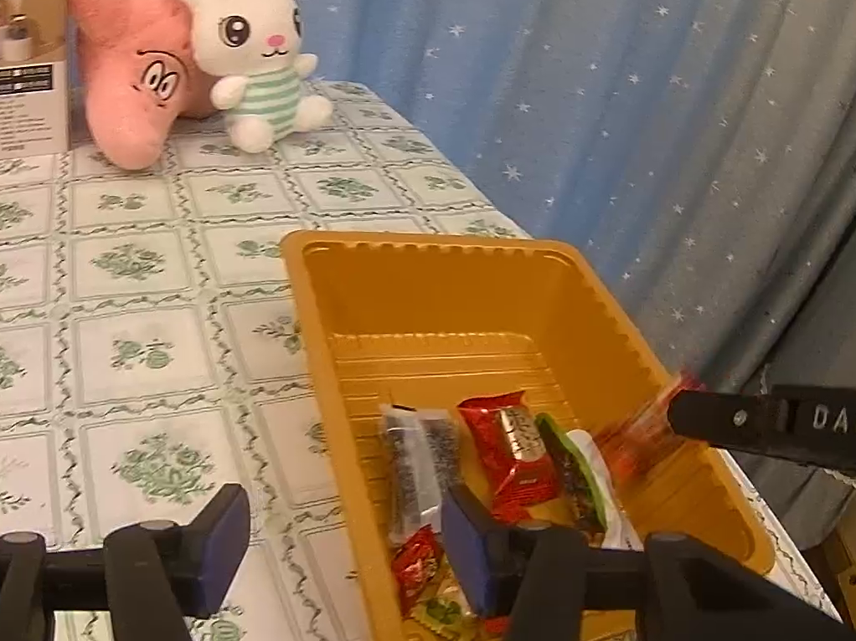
Disregarding distance from the camera, which is smaller: the pink plush near (143, 79) or the red snack packet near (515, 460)? Return JSON. -> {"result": "red snack packet"}
Assuming the red snack packet stays put, should the pink plush near (143, 79) be carried down or up in the picture to reach it? Return JSON. -> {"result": "down"}
If the pink plush near (143, 79) stays put, which way does the red snack packet go to reach it, right or left? Return JSON. -> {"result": "left"}
